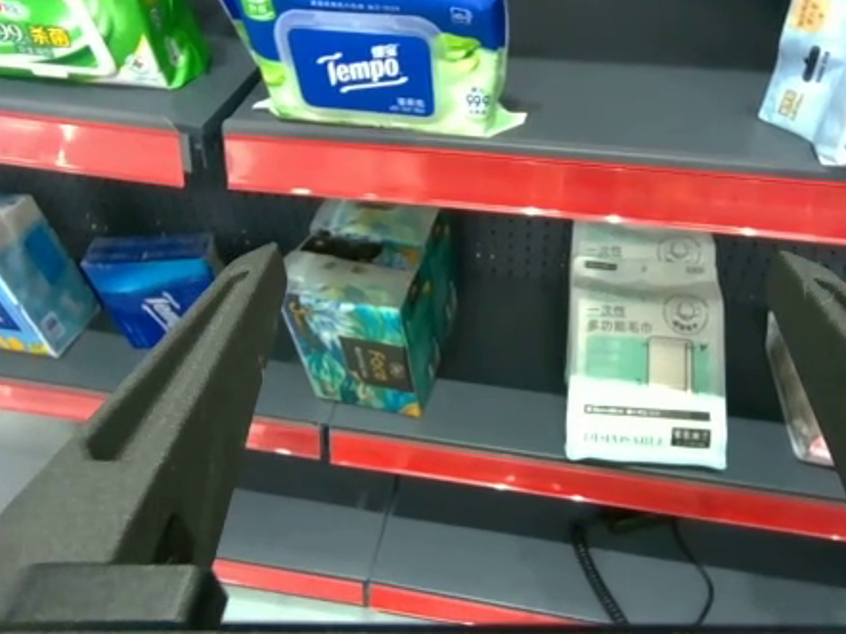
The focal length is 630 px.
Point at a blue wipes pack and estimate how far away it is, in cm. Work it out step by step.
Location: (150, 272)
Endpoints: (106, 304), (210, 235)
Apparent span = √((210 - 106)² + (304 - 235)²) = 125 px
True span ≈ 14.1 cm
Distance = focal length × true span / apparent span = 630 × 14.1 / 125 = 71.1 cm
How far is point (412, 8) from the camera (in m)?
0.377
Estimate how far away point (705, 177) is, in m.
0.412
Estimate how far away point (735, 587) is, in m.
0.951
